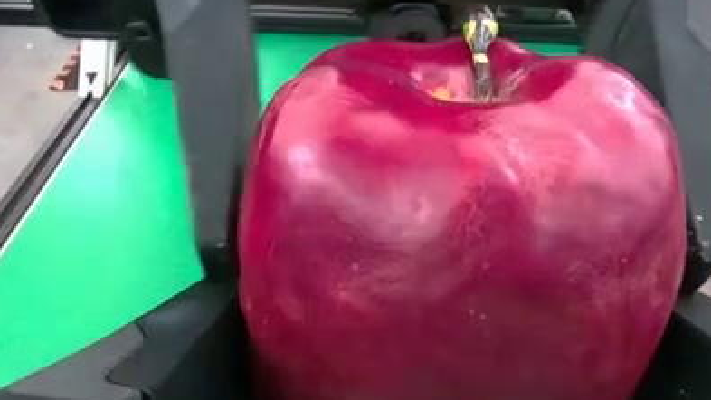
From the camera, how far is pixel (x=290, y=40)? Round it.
0.54 m
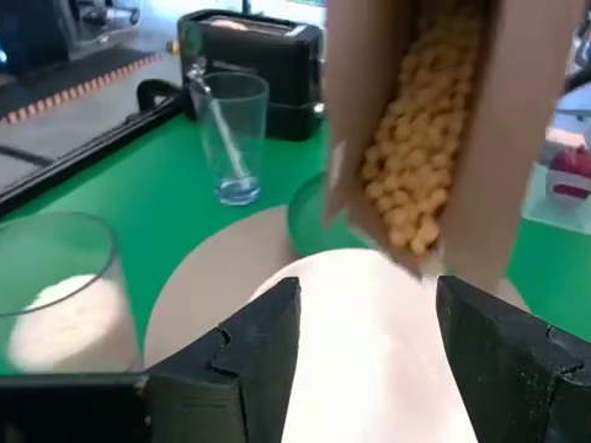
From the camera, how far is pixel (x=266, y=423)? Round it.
0.07 m
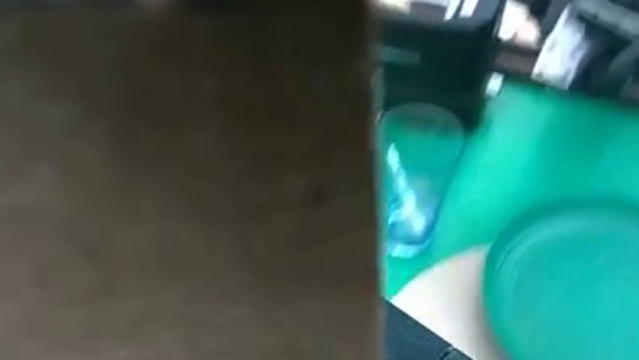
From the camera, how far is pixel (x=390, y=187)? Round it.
0.67 m
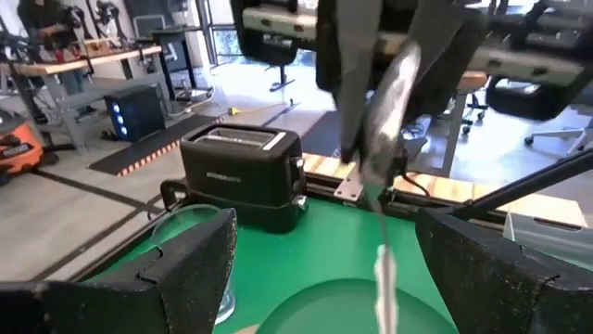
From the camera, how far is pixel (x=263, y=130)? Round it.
0.59 m
